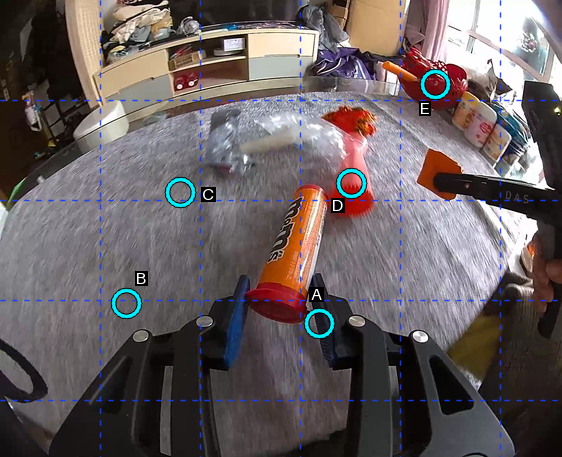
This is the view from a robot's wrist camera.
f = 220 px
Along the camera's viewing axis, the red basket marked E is thirty-two centimetres out.
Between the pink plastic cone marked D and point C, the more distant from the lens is point C.
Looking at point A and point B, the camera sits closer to point A.
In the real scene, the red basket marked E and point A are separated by fifty-five centimetres, point to point.
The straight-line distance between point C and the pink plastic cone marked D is fifteen centimetres.
